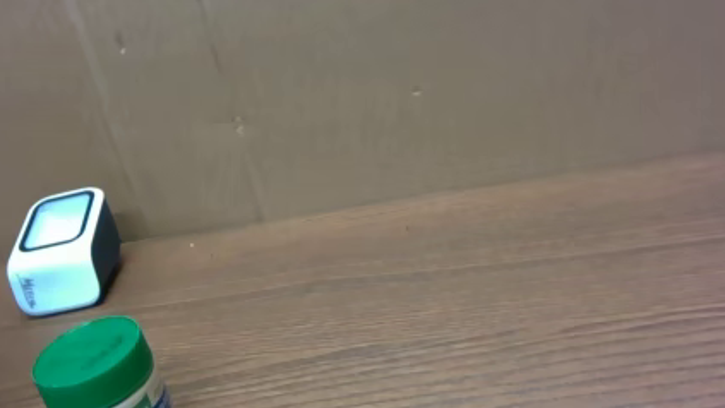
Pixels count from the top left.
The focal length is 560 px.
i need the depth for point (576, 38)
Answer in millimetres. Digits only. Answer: 564
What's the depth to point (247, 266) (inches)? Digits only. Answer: 21.6
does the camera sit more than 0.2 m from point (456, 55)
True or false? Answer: True
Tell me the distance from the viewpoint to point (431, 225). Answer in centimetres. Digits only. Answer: 56.3
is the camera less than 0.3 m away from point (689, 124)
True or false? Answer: False
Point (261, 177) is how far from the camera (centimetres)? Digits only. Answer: 62.9
